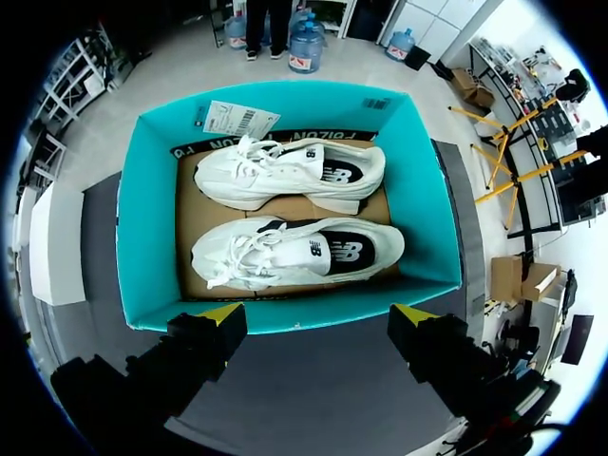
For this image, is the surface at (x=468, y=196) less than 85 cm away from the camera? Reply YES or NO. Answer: YES.
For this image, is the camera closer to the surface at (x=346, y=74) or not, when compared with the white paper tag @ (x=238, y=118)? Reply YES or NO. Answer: NO.
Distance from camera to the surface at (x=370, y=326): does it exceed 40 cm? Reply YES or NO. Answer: NO.
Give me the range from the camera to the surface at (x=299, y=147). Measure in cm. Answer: 24.4 cm.
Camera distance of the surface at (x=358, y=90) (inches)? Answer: 8.7 in.
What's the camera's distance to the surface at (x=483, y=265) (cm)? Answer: 39.0 cm.
